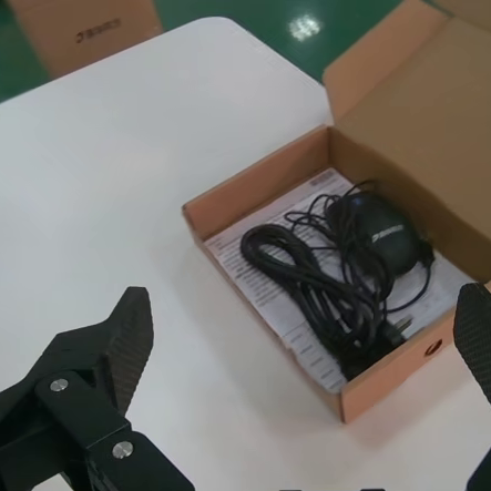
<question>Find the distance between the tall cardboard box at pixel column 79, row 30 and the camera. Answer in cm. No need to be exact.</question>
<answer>100</answer>
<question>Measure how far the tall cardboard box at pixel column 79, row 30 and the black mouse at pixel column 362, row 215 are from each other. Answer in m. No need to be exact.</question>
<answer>0.88</answer>
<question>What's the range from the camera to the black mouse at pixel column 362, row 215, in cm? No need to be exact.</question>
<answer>42</answer>
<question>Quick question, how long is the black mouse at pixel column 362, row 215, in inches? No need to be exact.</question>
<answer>4</answer>
